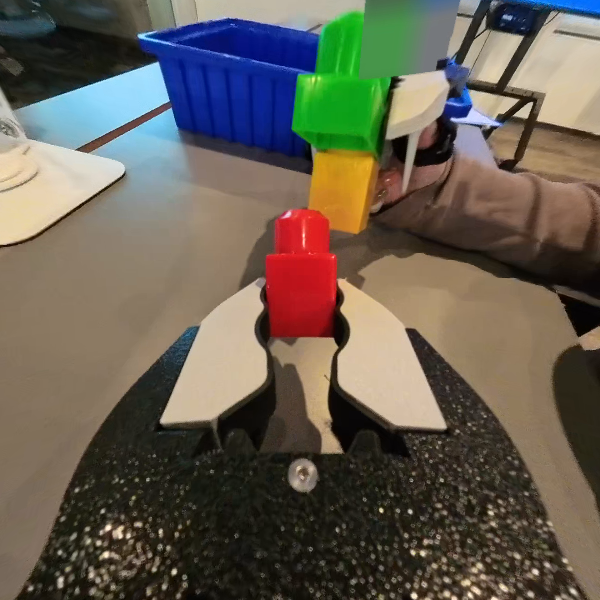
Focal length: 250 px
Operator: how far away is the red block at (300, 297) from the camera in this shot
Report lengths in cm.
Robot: 10.9 centimeters
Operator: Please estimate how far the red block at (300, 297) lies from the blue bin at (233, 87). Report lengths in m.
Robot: 0.371 meters
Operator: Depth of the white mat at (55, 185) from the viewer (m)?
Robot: 0.280 meters
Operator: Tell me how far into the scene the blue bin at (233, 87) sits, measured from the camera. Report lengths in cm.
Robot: 33.5 centimeters
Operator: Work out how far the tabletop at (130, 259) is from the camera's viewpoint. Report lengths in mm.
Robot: 232 millimeters
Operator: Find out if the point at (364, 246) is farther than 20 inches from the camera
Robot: No
